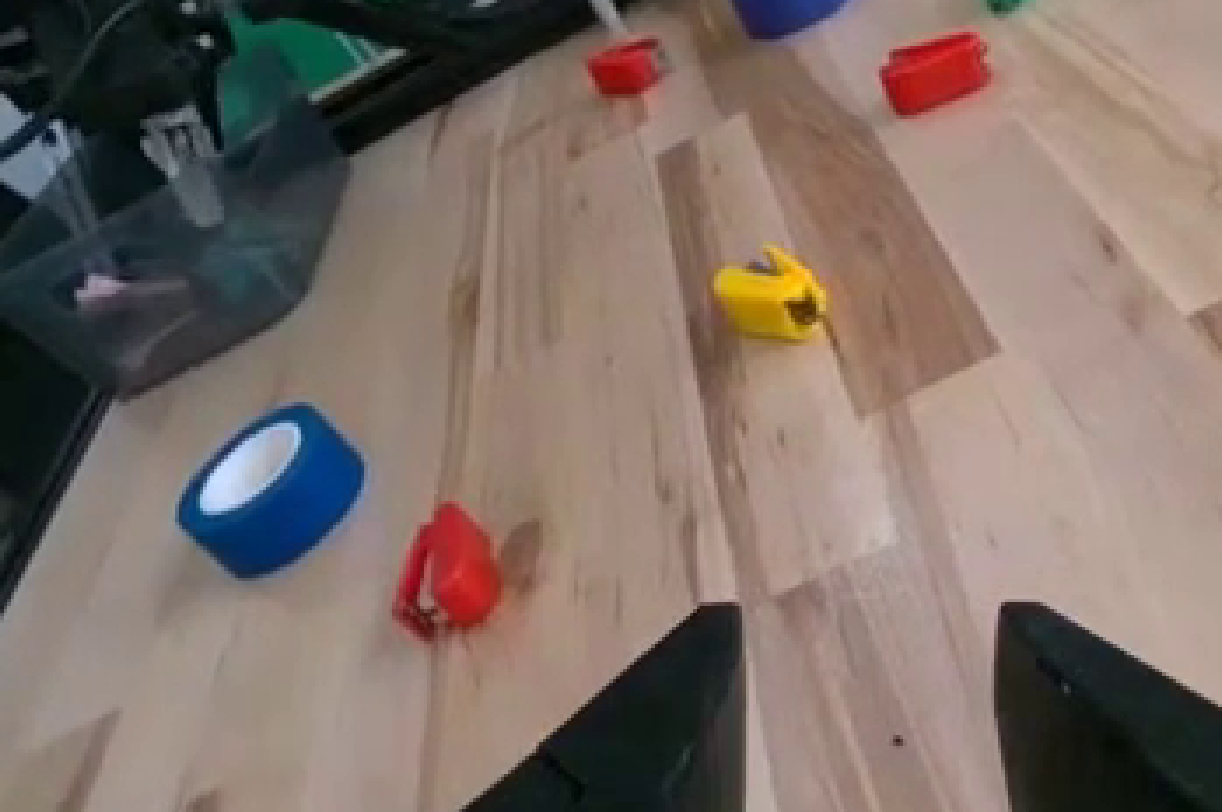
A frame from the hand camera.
### Could you tell me the width of the yellow stapler? Report lengths in meters. Return JSON.
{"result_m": 0.030}

### What's the grasp width for the blue tape roll located at <271, 491>? Report lengths in meters. Return JSON.
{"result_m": 0.059}

